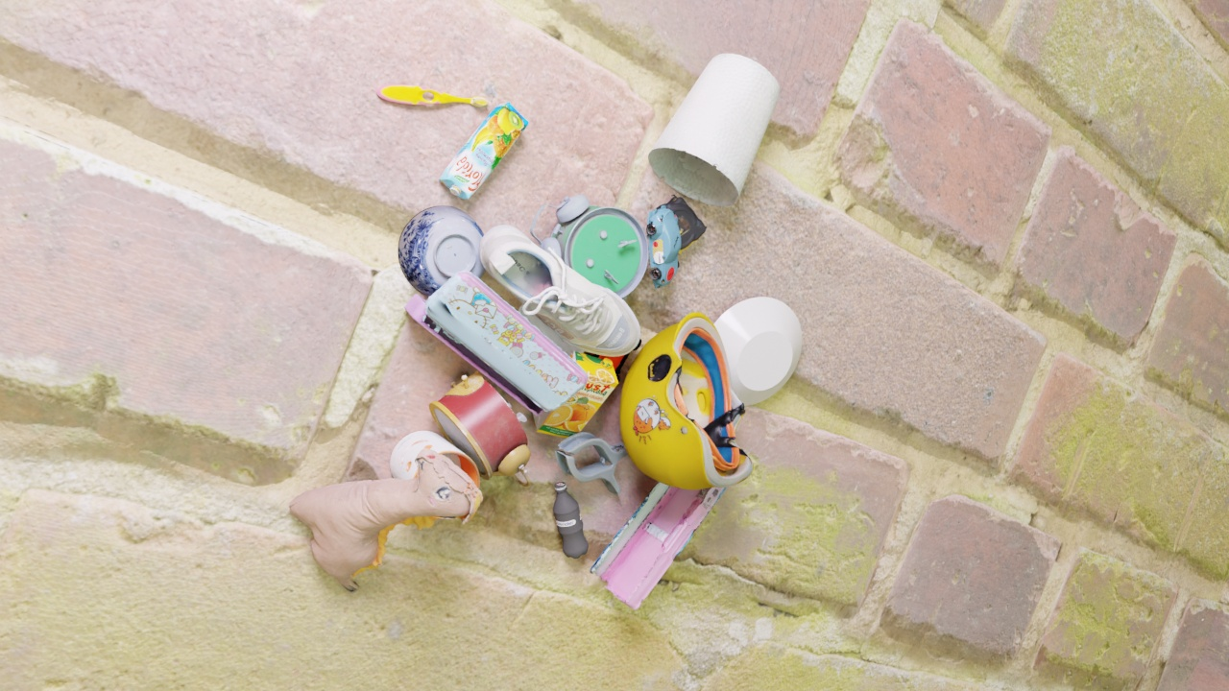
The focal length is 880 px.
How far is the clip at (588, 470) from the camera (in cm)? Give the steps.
Edge pixels: (558, 444), (618, 493)
Real size across the view ≈ 10.6 cm
Size in the image = sqrt((618 - 558)^2 + (493 - 444)^2) = 77 px
Depth = focal length * real size / size in the image = 880 * 10.6 / 77 = 121.1 cm
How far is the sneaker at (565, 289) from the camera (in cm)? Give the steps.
Edge pixels: (480, 243), (637, 346)
Real size across the view ≈ 22.7 cm
Size in the image = sqrt((637 - 480)^2 + (346 - 243)^2) = 188 px
Depth = focal length * real size / size in the image = 880 * 22.7 / 188 = 106.3 cm
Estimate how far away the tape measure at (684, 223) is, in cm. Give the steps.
Edge pixels: (670, 198), (698, 239)
Real size across the view ≈ 6.8 cm
Size in the image = sqrt((698 - 670)^2 + (239 - 198)^2) = 50 px
Depth = focal length * real size / size in the image = 880 * 6.8 / 50 = 119.7 cm
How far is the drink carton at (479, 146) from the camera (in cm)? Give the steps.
Edge pixels: (516, 109), (450, 193)
Real size across the view ≈ 12.9 cm
Size in the image = sqrt((516 - 450)^2 + (193 - 109)^2) = 107 px
Depth = focal length * real size / size in the image = 880 * 12.9 / 107 = 106.1 cm
